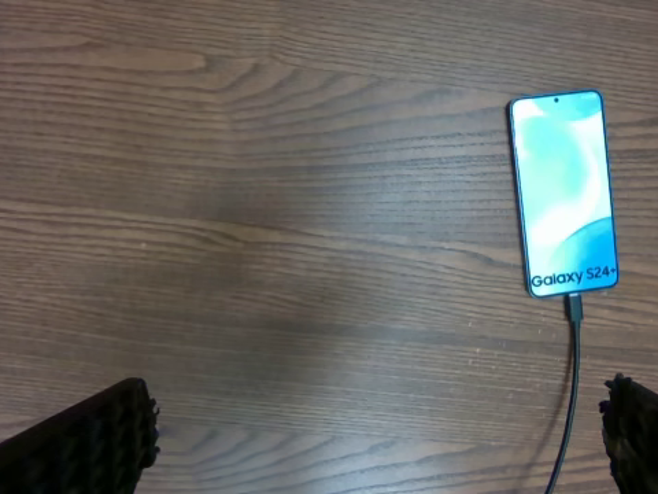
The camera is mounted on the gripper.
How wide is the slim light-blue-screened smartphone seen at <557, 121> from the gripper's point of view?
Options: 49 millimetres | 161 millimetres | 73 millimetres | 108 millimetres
73 millimetres
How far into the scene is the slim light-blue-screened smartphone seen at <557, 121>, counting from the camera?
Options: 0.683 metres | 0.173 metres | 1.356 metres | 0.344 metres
0.344 metres
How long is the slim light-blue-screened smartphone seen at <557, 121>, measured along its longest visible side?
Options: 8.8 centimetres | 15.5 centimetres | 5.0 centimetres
15.5 centimetres
